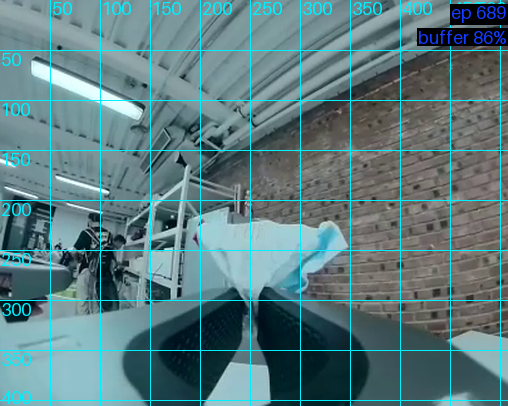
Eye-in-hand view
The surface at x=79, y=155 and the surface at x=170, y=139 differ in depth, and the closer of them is the surface at x=170, y=139.
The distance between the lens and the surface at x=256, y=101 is one hundred forty-three centimetres.
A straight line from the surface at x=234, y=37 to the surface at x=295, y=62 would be fifty-seven centimetres long.
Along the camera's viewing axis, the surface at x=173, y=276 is one hundred twenty-five centimetres out.
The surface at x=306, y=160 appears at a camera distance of one hundred forty-three centimetres.
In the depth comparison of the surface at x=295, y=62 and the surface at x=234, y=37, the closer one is the surface at x=234, y=37.
